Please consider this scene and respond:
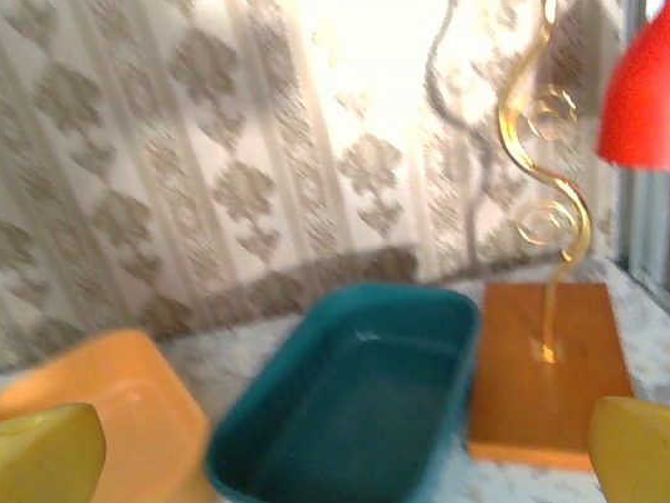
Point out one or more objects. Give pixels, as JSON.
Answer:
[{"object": "red glass", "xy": [666, 88]}]

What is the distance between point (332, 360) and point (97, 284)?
0.30 metres

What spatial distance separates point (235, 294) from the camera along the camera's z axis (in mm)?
596

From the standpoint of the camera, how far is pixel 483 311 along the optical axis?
0.49 m

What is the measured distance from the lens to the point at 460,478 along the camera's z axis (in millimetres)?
363

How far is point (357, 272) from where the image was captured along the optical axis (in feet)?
1.93

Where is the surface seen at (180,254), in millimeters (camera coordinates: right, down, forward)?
(-178, 3, 568)

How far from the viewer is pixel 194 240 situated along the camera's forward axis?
1.841ft

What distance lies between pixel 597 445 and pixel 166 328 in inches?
23.06

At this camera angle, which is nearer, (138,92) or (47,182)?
(138,92)

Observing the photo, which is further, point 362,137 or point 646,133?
point 362,137

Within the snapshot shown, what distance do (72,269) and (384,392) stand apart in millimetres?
388

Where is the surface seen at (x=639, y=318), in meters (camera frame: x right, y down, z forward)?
(0.289, 0.064, 0.461)

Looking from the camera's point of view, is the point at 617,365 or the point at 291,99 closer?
the point at 617,365

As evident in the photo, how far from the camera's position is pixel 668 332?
43.9cm

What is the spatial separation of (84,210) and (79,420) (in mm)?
512

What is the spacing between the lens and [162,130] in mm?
502

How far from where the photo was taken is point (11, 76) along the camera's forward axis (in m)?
0.47
